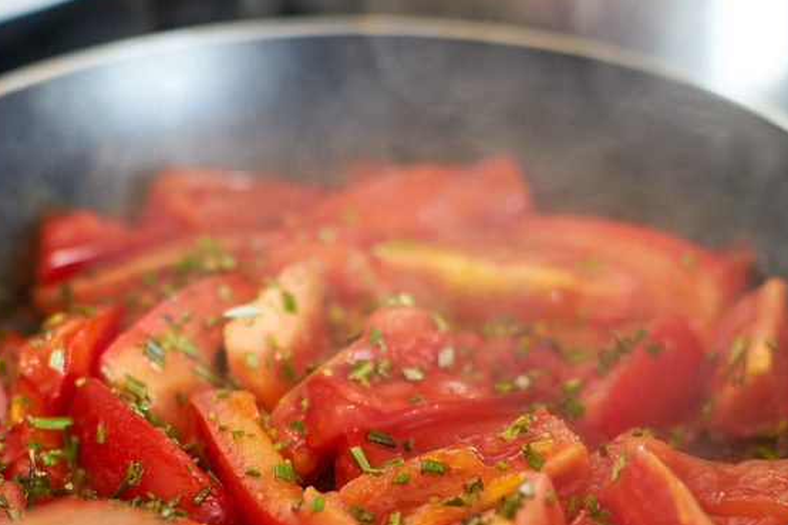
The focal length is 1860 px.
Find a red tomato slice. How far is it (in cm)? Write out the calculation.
Pixel: (507, 282)
Edge pixels: (379, 265), (643, 303)
Apparent size = √((643 - 379)² + (303 - 265)²) = 267 px
Actual size ≈ 6.2 cm
Depth = focal length · actual size / apparent size = 1860 · 6.2 / 267 = 43.2 cm
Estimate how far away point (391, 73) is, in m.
0.48
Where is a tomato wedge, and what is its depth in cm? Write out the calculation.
Pixel: (642, 263)
Edge pixels: (514, 219), (738, 292)
Apparent size = √((738 - 514)² + (292 - 219)²) = 236 px
Actual size ≈ 5.5 cm
Depth = focal length · actual size / apparent size = 1860 · 5.5 / 236 = 43.3 cm
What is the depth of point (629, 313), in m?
0.43
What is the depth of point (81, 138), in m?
0.47
